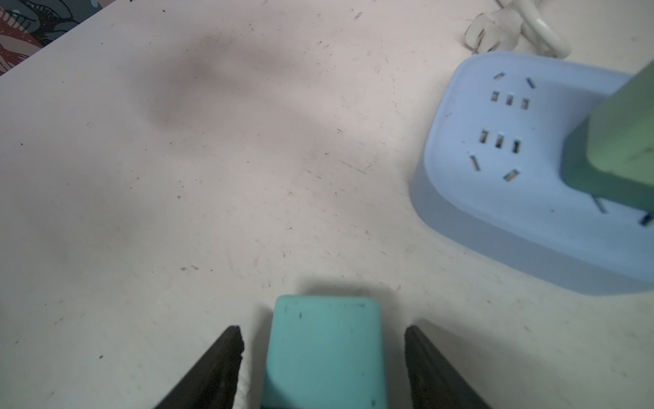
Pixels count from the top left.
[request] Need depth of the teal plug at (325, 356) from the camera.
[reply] Close to 0.076 m.
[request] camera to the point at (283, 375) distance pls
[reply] I'd say 0.075 m.
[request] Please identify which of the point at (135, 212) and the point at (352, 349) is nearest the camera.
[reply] The point at (352, 349) sits closer.
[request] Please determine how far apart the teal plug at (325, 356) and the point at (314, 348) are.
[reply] Roughly 0.004 m.
